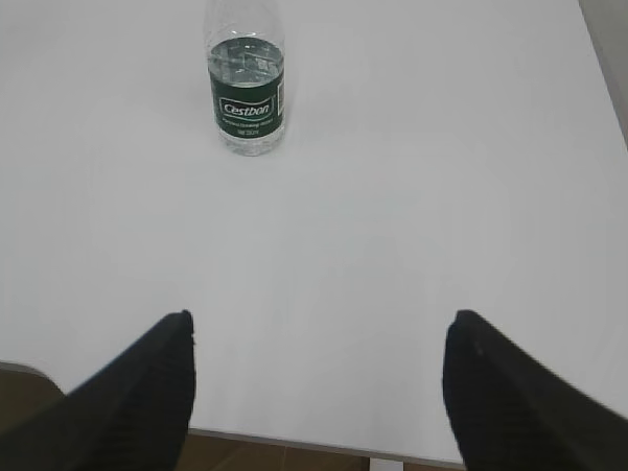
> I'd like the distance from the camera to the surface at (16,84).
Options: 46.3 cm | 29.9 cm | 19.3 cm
46.3 cm
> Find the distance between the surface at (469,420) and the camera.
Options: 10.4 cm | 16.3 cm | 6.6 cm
10.4 cm
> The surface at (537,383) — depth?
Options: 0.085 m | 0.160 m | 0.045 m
0.085 m
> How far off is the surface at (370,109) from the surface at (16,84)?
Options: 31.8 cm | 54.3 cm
31.8 cm
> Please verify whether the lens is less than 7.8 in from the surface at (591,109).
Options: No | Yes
No
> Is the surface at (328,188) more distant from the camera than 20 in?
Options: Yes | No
No
